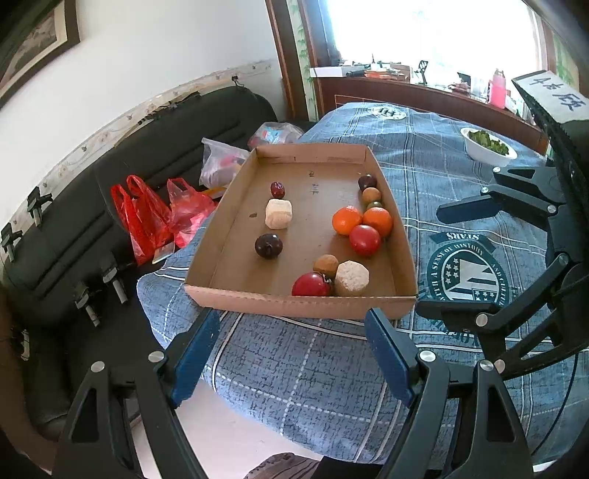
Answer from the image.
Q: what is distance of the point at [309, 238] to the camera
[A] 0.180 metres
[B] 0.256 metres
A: [B]
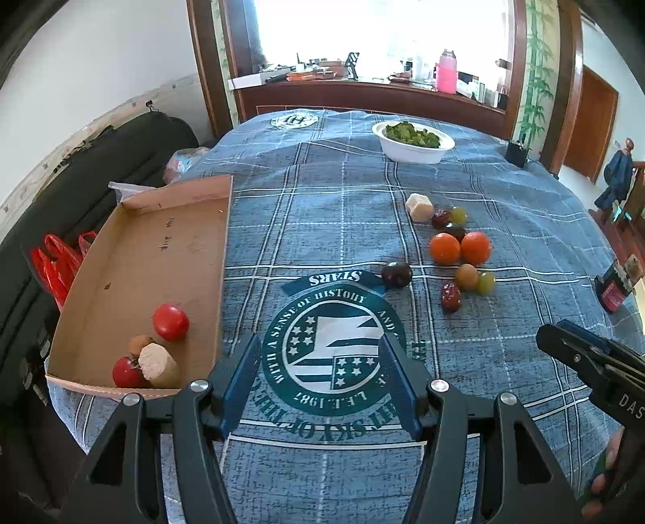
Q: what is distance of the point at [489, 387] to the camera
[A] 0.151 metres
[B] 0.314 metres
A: [A]
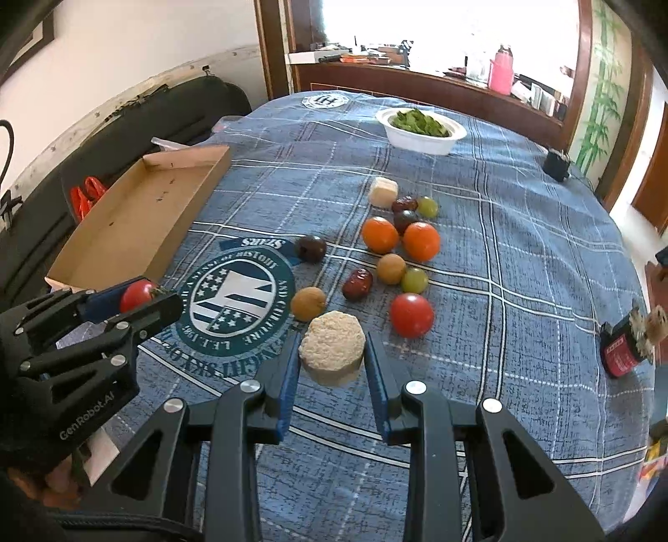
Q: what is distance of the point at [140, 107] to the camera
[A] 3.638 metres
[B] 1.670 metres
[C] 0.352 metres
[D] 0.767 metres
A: [D]
